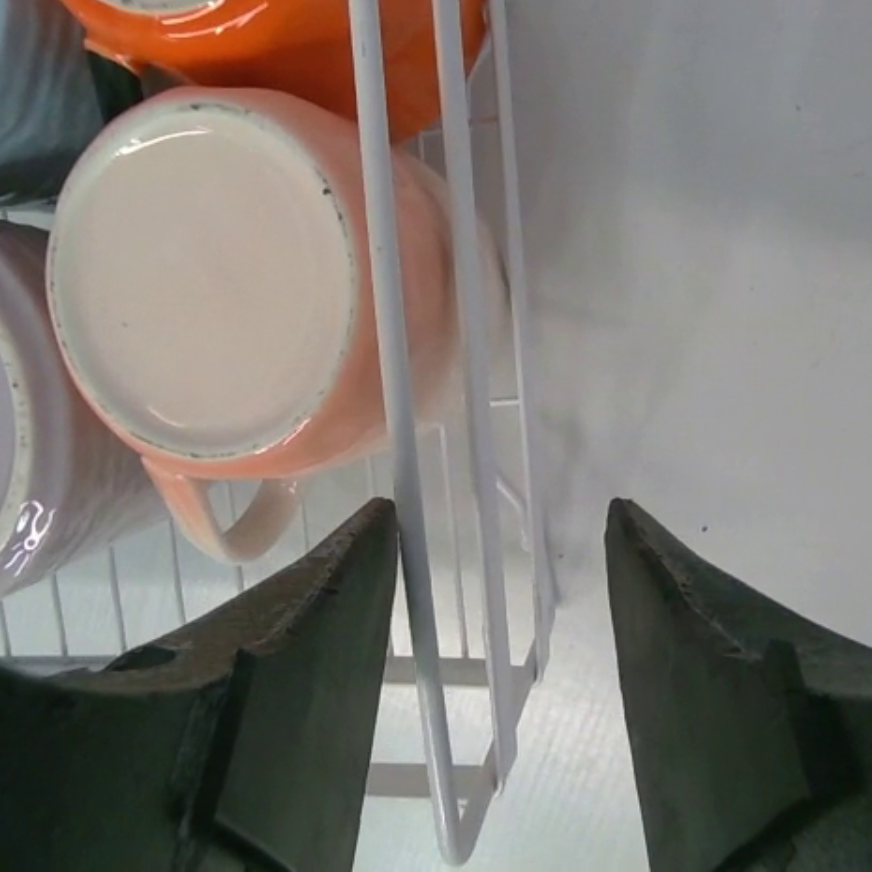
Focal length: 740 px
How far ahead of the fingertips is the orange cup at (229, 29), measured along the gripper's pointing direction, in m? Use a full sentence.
For the fingertips to be even with the orange cup at (229, 29), the arm must advance 0.072 m.
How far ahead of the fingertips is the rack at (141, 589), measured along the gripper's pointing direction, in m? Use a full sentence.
For the fingertips to be even with the rack at (141, 589), the arm must advance 0.063 m.
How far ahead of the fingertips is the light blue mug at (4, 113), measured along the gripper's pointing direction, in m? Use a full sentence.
For the fingertips to be even with the light blue mug at (4, 113), the arm must advance 0.081 m.
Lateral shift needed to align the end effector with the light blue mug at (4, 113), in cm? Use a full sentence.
In the left-right direction, the light blue mug at (4, 113) is displaced from the claw by 11.5 cm to the left.
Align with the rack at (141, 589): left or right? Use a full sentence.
To center on the rack at (141, 589), the arm must translate left.
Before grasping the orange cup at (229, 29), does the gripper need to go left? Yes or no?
Yes
